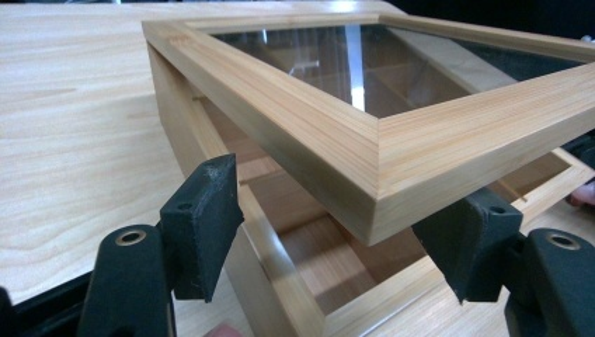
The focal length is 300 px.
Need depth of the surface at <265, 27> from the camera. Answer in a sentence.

The surface at <265, 27> appears at a camera distance of 24.8 centimetres.

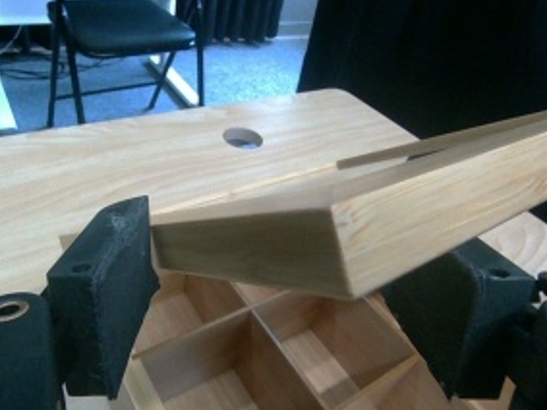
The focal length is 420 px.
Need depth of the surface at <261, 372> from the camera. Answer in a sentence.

The surface at <261, 372> appears at a camera distance of 24.4 centimetres.

